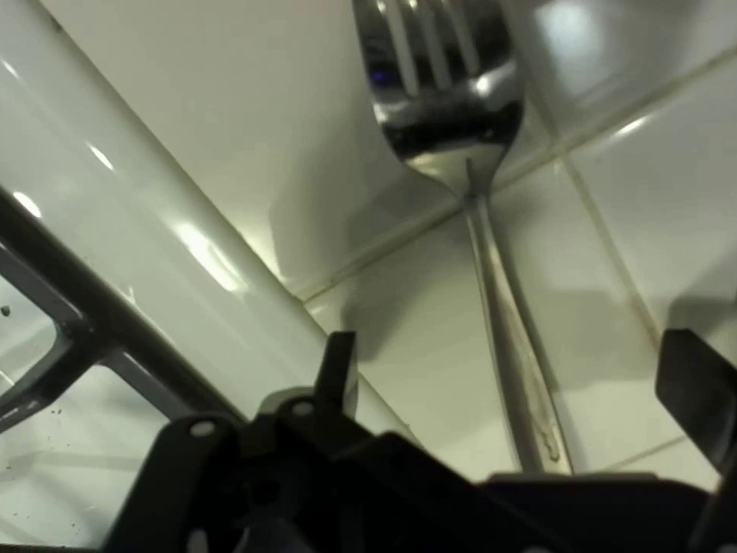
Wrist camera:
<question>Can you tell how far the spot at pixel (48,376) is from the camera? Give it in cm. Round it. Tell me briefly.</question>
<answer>Roughly 16 cm from the viewpoint.</answer>
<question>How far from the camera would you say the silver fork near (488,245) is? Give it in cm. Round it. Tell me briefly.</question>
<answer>Somewhere near 15 cm.</answer>
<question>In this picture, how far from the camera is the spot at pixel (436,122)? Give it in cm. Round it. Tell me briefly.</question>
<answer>Looks like 12 cm.</answer>
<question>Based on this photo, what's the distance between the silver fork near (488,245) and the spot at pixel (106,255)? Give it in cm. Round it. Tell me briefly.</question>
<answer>Approximately 11 cm.</answer>
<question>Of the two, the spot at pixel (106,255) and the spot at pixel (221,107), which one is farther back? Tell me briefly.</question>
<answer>The spot at pixel (106,255) is more distant.</answer>
